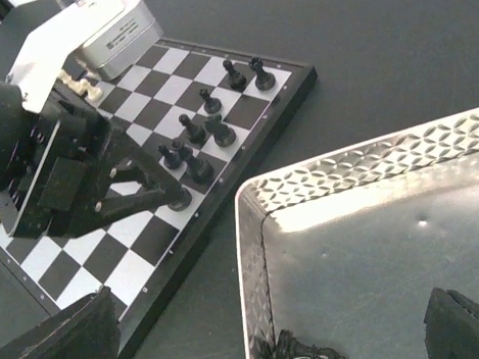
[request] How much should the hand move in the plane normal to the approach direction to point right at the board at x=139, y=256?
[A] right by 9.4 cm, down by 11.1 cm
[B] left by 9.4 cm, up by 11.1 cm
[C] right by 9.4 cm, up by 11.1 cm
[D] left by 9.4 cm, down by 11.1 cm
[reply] D
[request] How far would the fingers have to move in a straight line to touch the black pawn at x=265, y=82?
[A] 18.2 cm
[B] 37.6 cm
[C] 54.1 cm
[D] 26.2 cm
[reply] D
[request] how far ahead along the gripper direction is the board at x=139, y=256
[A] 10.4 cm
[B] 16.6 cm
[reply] B
